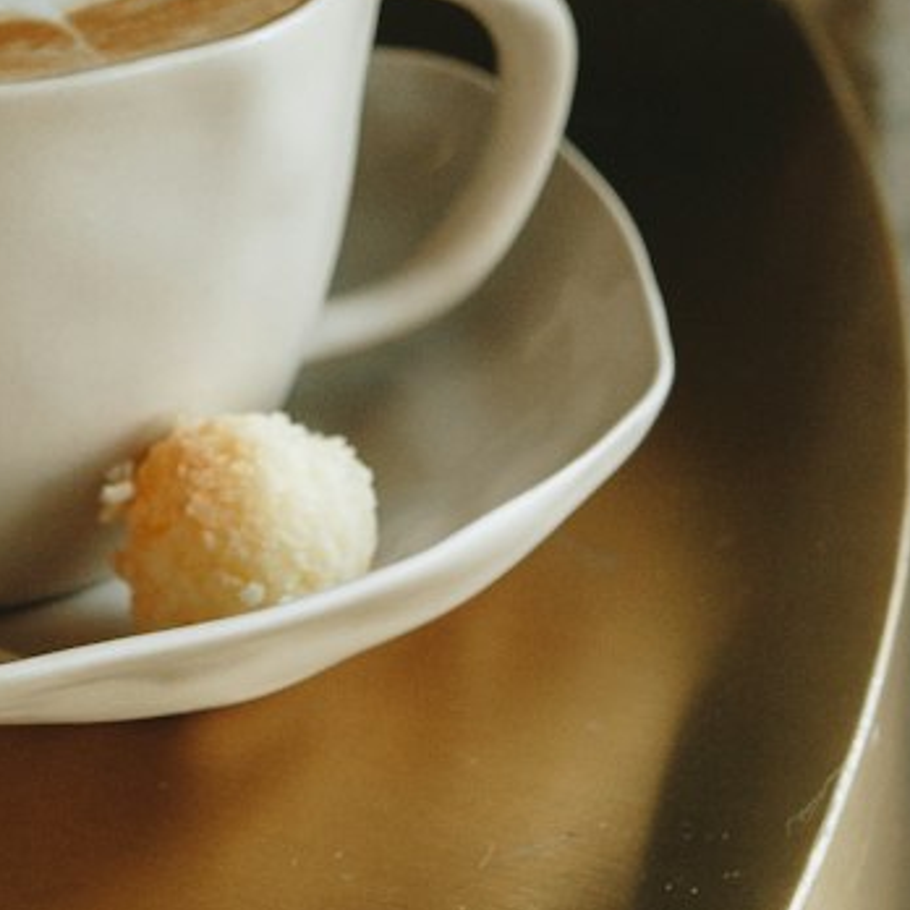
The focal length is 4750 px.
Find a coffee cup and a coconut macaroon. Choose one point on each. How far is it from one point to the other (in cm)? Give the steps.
Coffee cup: at (11, 158), depth ≈ 50.0 cm
Coconut macaroon: at (236, 519), depth ≈ 49.5 cm
Difference in the image plane ≈ 4.4 cm
Depth difference = 50.0 − 49.5 = 0.5 cm
Distance = √(difference in the image plane² + depth difference²) = √(4.4² + 0.5²) = 4.4 cm
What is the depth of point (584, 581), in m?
0.529
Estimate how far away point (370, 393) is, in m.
0.559
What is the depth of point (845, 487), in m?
0.553
